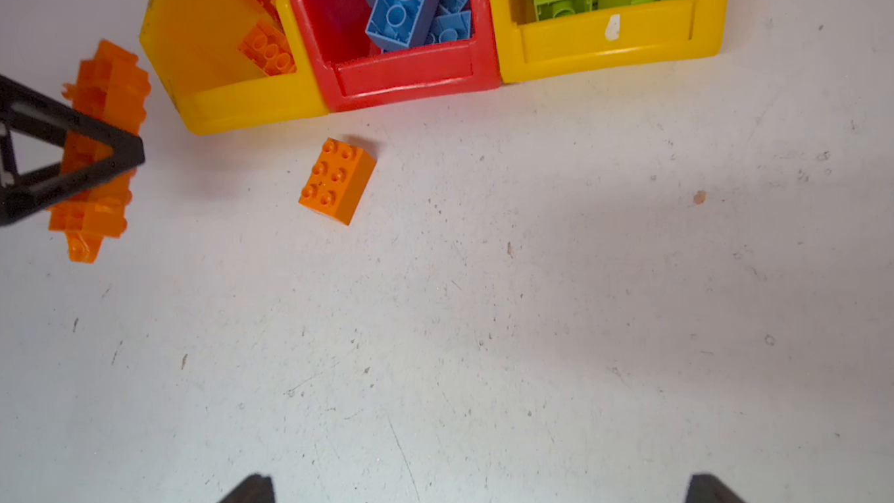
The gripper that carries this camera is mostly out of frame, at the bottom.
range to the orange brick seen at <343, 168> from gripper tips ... 24.2 centimeters
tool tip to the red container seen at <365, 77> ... 25.5 centimeters
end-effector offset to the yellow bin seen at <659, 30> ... 10.3 centimeters to the right; 7.9 centimeters up; 19.8 centimeters forward
